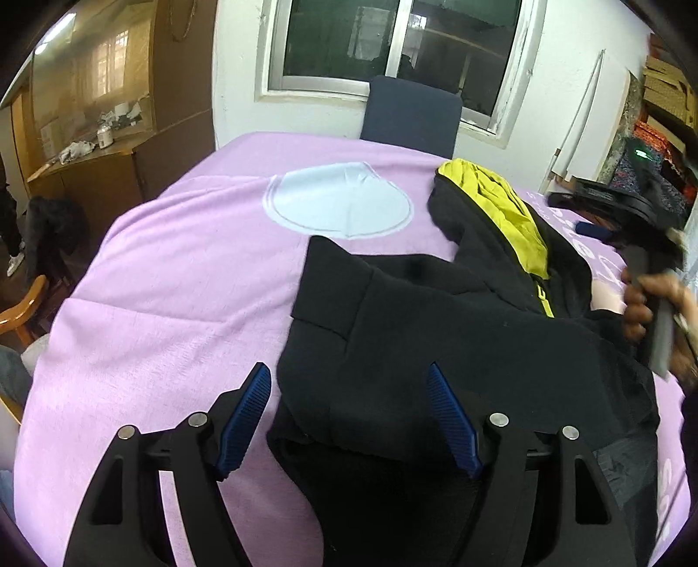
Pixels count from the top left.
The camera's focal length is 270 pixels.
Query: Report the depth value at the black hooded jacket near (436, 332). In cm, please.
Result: 15.1 cm
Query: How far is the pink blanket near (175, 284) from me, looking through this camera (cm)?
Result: 17.8 cm
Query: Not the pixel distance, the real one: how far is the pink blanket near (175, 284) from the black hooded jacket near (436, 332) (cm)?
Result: 19.1 cm
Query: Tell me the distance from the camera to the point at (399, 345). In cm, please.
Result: 14.5 cm
